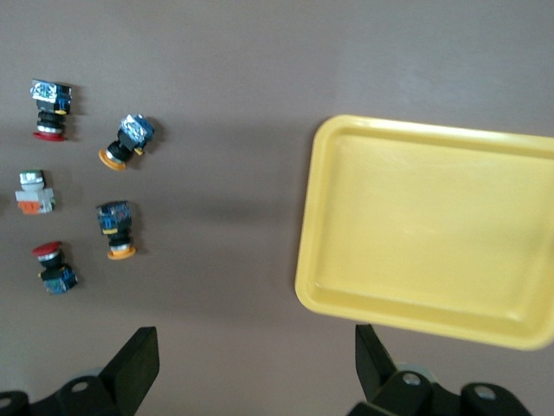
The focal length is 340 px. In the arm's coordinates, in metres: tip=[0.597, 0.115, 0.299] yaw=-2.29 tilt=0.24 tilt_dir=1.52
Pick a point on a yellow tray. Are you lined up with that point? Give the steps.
Yellow tray: pixel (428, 229)
Where the gripper would land: (308, 201)
Error right in the image: about 0.153 m
Error up in the image: about -0.039 m
Image right, in the arm's axes = (cos(yaw), sin(yaw)) = (cos(-2.29), sin(-2.29)) = (-0.659, -0.752)
Image up, in the arm's axes = (-sin(yaw), cos(yaw)) = (0.752, -0.659)
Move = error right * image right + error up * image up = 0.153 * (-0.659, -0.752) + (-0.039) * (0.752, -0.659) = (-0.130, -0.089) m
New position = tip + move = (0.597, 0.115) + (-0.130, -0.089) = (0.467, 0.026) m
Distance to move = sqrt((-0.130)^2 + (-0.089)^2) = 0.158 m
Lined up (within 0.02 m)? 0.158 >= 0.02, so no
